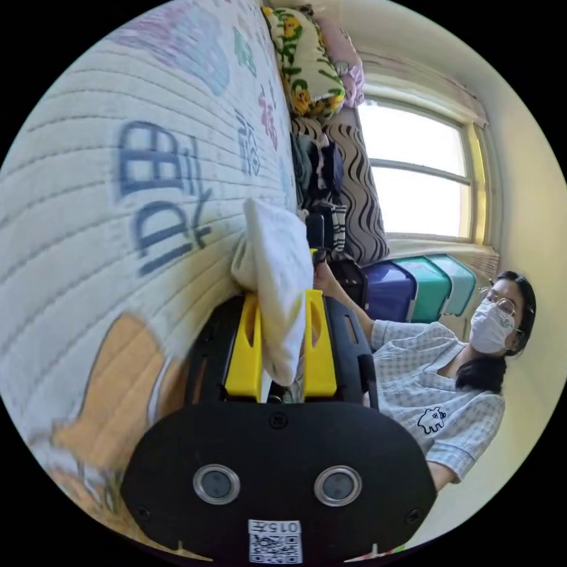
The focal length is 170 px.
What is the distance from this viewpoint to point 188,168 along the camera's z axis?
70mm

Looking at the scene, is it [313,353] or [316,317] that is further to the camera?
[316,317]

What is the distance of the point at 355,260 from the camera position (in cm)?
119.7

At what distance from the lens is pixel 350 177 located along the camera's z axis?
0.979m

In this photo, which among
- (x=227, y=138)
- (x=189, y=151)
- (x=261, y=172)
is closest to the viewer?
(x=189, y=151)

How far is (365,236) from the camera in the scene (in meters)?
1.110

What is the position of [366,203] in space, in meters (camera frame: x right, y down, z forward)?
(0.580, -0.555, 1.043)

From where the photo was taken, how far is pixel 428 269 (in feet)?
3.268

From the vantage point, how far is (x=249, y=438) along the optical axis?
3.9 centimetres

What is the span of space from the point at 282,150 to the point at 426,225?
1.859m

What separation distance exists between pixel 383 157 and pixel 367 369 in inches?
79.15

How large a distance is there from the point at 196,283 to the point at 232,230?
2.31 inches

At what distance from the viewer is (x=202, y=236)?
89mm

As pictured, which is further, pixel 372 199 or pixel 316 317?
pixel 372 199

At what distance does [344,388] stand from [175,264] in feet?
0.297

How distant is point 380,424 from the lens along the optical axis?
0.132 feet

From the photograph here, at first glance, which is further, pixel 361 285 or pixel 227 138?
pixel 361 285

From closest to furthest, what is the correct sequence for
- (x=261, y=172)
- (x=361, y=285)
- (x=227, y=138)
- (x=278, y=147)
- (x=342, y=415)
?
(x=342, y=415)
(x=227, y=138)
(x=261, y=172)
(x=278, y=147)
(x=361, y=285)

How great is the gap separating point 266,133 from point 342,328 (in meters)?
0.294

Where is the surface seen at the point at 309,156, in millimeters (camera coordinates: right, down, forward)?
(132, -640, 726)

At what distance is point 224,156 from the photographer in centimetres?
10.3

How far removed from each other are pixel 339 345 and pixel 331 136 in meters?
1.338

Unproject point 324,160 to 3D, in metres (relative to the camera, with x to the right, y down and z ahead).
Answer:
(0.206, -0.614, 0.713)
